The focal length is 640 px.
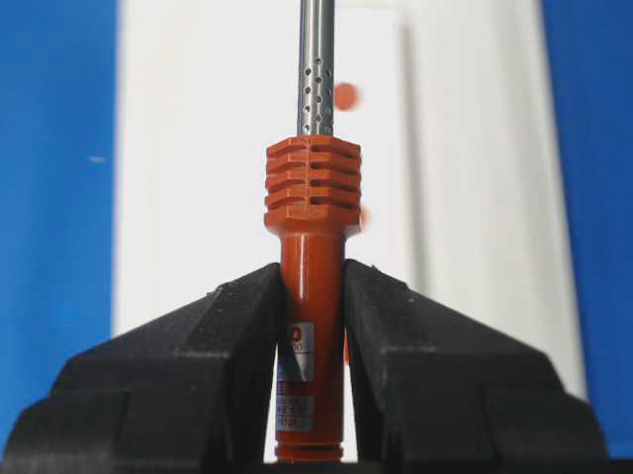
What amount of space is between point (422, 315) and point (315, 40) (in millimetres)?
83

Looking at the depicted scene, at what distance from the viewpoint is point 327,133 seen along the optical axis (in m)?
0.157

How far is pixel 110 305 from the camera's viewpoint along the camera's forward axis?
0.319 meters

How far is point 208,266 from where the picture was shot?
0.325m

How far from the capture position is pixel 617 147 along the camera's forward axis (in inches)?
13.12

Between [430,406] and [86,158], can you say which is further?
[86,158]

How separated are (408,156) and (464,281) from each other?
7.1cm

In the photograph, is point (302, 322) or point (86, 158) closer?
point (302, 322)

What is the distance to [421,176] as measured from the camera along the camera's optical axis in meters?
0.335

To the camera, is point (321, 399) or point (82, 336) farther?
point (82, 336)

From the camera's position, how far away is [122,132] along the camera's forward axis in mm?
338

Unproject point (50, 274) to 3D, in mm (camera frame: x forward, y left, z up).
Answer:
(322, 131, -14)

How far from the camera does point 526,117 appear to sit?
1.123 ft

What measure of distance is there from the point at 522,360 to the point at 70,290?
11.01 inches

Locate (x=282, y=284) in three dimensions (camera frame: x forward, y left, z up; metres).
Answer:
(0.153, 0.007, -0.009)

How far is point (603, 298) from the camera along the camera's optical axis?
0.323 meters

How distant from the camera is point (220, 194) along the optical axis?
333 mm

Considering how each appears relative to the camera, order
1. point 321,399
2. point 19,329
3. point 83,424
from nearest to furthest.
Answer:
1. point 83,424
2. point 321,399
3. point 19,329

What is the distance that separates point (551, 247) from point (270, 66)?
175 mm

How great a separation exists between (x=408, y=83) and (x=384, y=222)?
0.260ft

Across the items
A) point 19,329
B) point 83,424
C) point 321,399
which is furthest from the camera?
point 19,329

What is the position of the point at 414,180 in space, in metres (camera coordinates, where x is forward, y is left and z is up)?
(0.334, -0.053, 0.034)

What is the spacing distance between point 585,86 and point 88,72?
0.869 feet
